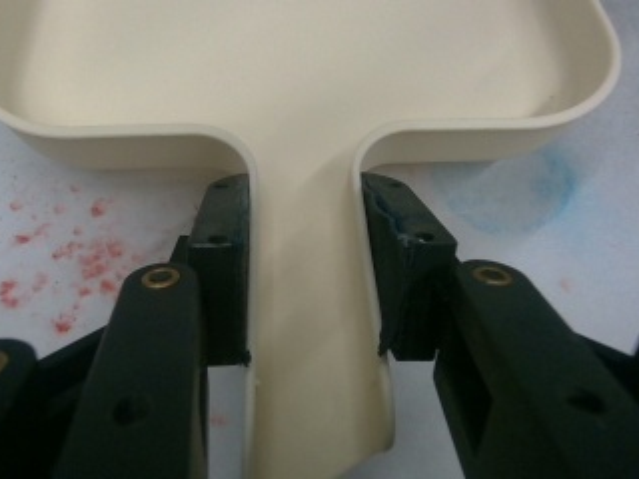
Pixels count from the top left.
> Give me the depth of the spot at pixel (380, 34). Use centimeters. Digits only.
15.0
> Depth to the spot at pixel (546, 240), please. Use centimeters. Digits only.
14.0
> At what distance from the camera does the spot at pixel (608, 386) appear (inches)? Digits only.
2.0
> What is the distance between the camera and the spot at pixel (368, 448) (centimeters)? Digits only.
9.3
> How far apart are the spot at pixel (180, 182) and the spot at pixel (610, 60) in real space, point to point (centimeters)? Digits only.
12.3
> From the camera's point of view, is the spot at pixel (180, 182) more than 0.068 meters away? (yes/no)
yes
